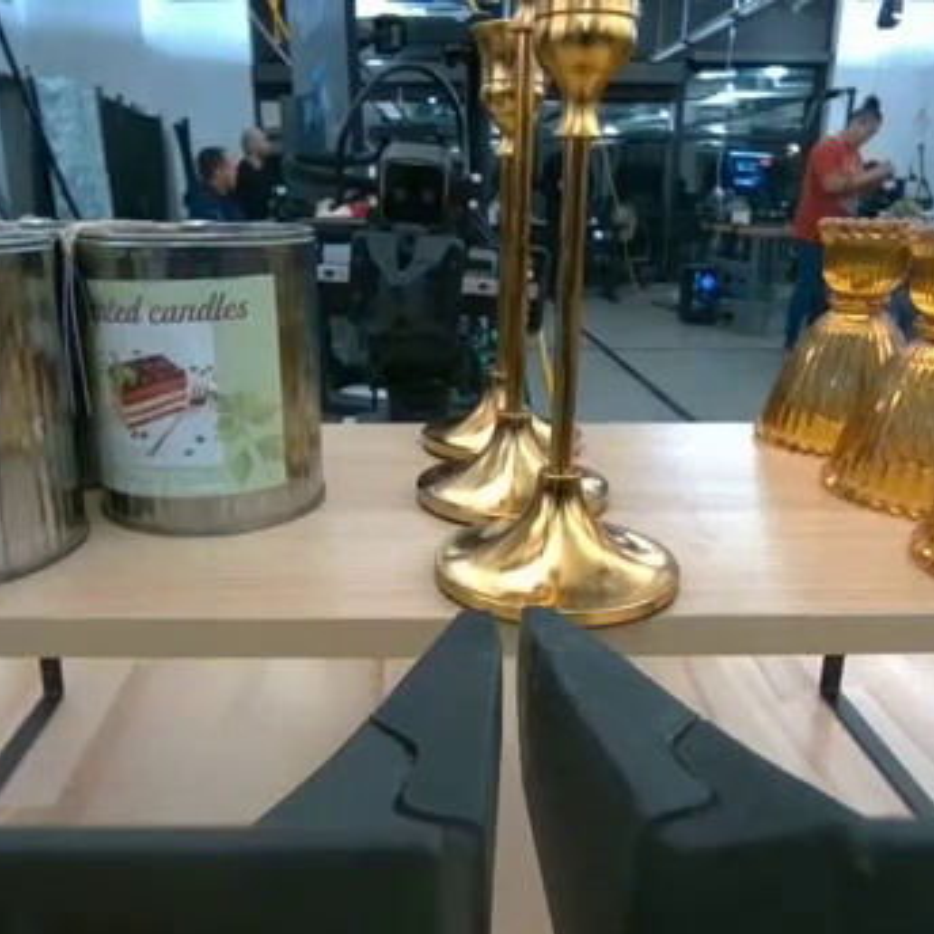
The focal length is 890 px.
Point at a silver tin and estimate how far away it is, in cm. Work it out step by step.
Position in the image: (232, 267)
Edges: (90, 381), (318, 372)
Size in pixels = √((318 − 90)² + (381 − 372)²) = 228 px
True size ≈ 7.1 cm
Depth = focal length × true size / size in pixels = 890 × 7.1 / 228 = 27.7 cm
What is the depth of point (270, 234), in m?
0.26
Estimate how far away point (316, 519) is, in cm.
29.4
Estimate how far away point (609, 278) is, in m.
6.23
